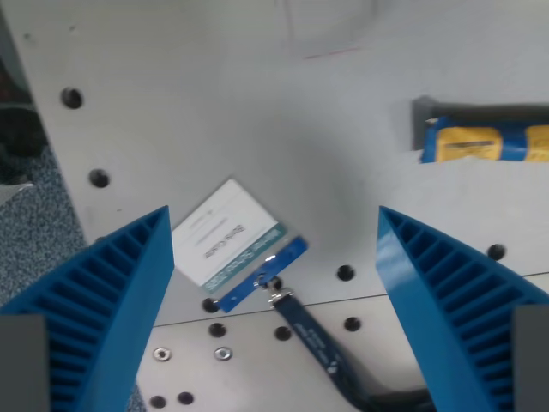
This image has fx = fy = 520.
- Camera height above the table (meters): 0.425
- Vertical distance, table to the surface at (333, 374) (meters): 0.019
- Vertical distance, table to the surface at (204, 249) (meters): 0.000
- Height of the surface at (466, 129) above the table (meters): 0.028
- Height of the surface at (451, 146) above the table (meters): 0.031
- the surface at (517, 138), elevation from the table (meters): 0.030
